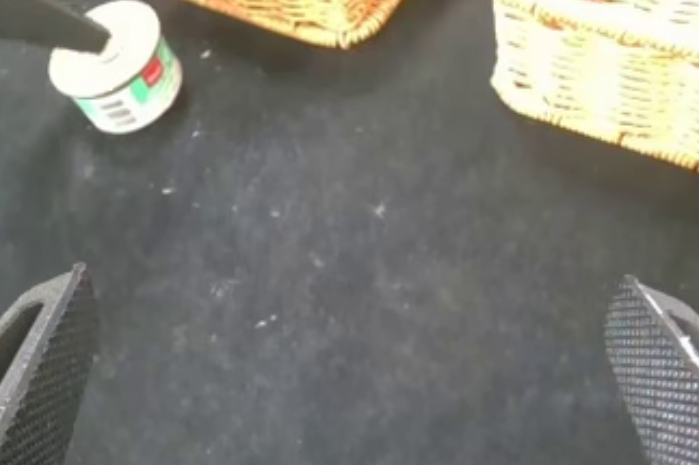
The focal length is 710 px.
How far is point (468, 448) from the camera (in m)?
0.274
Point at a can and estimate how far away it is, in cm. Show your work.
Position in the image: (122, 83)
Endpoints: (81, 109), (159, 28)
Apparent span = sqrt((159 - 81)^2 + (109 - 28)^2) = 112 px
True span: about 6.0 cm
Depth = focal length * true span / apparent span = 710 * 6.0 / 112 = 38.0 cm
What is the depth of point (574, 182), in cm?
30.0
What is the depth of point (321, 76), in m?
0.370
